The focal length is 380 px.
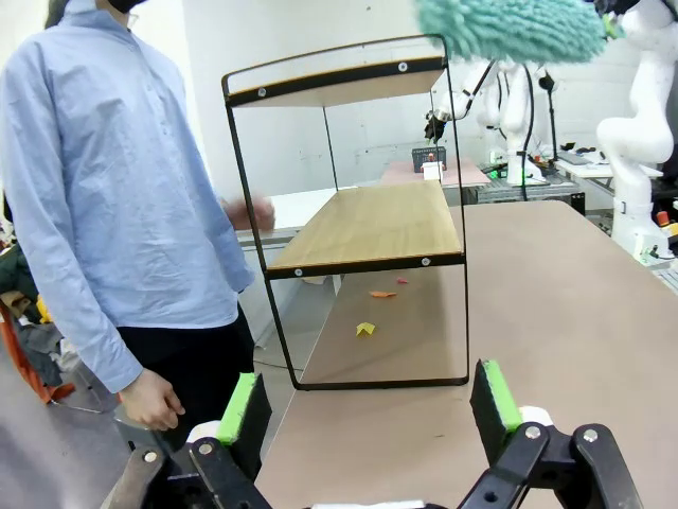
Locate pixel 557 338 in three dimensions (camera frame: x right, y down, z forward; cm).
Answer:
(27.6, 8.5, 44.4)

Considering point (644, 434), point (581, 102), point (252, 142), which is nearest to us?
point (644, 434)

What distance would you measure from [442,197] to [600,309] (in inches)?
11.67

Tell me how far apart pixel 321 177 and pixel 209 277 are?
10.247ft

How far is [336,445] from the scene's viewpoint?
1.167 feet

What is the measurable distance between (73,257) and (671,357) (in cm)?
80.2

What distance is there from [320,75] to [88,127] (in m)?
0.366

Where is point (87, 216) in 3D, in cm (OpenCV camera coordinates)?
(-37.9, -8.3, 46.4)

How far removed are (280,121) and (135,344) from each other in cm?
275.3

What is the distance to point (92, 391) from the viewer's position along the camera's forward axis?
67.00 inches

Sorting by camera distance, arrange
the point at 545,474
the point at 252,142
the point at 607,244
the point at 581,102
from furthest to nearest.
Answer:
1. the point at 581,102
2. the point at 252,142
3. the point at 607,244
4. the point at 545,474

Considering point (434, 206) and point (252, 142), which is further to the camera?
point (252, 142)

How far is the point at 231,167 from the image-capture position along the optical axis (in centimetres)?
211.4

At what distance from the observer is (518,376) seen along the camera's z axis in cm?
39.9

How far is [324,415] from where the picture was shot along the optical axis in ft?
1.310

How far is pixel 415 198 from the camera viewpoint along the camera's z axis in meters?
0.569

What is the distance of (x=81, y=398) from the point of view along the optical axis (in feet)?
5.627

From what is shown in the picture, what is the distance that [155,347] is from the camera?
564 millimetres

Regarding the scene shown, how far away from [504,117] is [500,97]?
26.56 inches

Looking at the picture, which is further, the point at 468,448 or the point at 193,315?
the point at 193,315

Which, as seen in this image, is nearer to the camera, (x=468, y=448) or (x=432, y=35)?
(x=432, y=35)

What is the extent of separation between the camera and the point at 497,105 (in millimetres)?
2325

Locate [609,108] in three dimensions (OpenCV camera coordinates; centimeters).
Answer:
(261.2, -164.2, 291.8)
